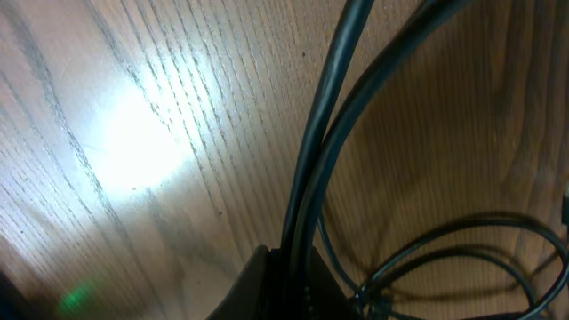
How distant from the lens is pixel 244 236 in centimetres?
20.5

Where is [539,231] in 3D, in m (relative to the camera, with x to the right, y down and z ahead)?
(0.169, 0.048, 0.191)

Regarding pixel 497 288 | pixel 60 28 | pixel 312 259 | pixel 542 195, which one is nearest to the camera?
pixel 312 259

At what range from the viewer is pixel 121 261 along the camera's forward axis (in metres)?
0.22

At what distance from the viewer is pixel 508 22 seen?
143 mm

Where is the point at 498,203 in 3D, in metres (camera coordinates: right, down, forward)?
(0.136, 0.028, 0.184)

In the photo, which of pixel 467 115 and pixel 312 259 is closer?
pixel 312 259

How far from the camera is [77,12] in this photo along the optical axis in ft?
0.50

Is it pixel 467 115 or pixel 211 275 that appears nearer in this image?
pixel 467 115

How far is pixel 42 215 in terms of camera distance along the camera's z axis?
20.7 centimetres

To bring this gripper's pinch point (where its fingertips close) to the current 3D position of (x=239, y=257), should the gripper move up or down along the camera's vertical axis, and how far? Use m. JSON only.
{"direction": "down", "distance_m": 0.038}

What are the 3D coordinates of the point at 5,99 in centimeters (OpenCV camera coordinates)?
(-16.9, -3.7, 17.3)

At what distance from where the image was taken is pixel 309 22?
147 millimetres

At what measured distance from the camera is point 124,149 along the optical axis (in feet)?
0.60

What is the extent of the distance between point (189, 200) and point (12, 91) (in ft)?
0.40

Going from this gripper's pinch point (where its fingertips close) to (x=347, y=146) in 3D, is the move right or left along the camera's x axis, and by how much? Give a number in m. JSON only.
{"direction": "right", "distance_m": 0.037}

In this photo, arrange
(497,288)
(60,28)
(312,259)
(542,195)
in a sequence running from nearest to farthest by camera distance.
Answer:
1. (312,259)
2. (60,28)
3. (542,195)
4. (497,288)

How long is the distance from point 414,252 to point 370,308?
0.06 m

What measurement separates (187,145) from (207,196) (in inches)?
1.46

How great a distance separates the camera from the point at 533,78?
0.15m

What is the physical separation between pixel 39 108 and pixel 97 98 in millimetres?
39

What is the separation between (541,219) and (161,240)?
261 mm

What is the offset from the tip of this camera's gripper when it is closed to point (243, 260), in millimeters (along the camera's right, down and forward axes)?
(-31, 40, 118)

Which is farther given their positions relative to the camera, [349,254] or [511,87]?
[349,254]

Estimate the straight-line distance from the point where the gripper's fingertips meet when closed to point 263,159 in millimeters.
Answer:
92

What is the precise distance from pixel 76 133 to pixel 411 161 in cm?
20.9

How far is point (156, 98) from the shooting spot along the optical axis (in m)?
0.17
